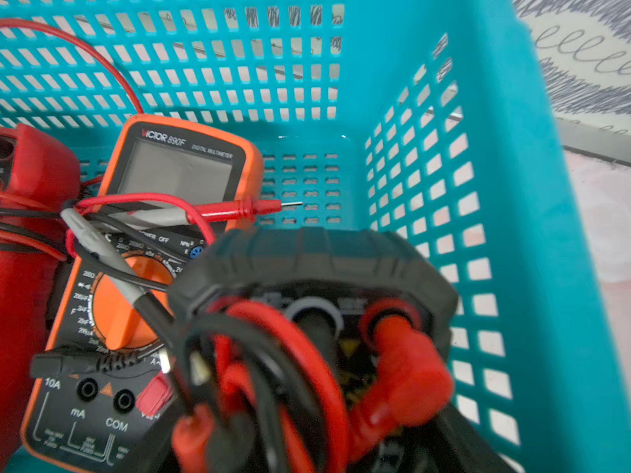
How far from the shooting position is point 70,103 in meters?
0.171

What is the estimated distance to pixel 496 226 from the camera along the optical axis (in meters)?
0.093

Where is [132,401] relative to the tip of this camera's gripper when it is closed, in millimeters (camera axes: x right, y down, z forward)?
(-84, 25, 28)

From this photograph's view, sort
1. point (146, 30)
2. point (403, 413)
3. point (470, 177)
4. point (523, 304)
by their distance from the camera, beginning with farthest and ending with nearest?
point (146, 30) → point (470, 177) → point (523, 304) → point (403, 413)

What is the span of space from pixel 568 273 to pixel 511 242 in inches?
0.60

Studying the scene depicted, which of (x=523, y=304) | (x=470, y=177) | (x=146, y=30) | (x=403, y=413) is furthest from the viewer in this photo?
(x=146, y=30)

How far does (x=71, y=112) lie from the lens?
17.5 centimetres

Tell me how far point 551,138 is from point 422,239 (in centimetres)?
6.5

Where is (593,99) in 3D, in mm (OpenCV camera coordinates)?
(201, -92, 198)

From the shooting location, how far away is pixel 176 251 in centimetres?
12.7

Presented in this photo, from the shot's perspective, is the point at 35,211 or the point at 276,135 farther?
the point at 276,135

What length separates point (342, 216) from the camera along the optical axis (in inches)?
7.63

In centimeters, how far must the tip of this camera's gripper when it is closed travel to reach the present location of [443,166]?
10.2

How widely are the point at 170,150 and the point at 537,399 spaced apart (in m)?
0.178

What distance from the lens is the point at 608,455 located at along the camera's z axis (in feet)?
0.216

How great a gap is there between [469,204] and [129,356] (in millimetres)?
168

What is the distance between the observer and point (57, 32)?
0.429 ft

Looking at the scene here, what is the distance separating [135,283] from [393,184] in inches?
5.65

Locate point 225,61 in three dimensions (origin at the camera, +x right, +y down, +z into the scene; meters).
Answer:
(-0.054, -0.098, 0.155)

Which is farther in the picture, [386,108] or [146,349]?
[386,108]

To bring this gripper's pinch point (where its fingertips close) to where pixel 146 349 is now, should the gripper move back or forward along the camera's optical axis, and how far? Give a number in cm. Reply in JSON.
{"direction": "forward", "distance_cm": 3.0}

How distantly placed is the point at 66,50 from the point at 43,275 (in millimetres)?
123

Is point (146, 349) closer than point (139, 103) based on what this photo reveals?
Yes

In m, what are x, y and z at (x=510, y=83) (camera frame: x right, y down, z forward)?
(0.065, -0.048, 0.090)

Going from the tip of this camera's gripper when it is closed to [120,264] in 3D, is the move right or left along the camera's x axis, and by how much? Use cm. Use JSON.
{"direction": "left", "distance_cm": 8.2}

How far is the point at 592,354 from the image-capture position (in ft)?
0.232

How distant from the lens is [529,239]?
81mm
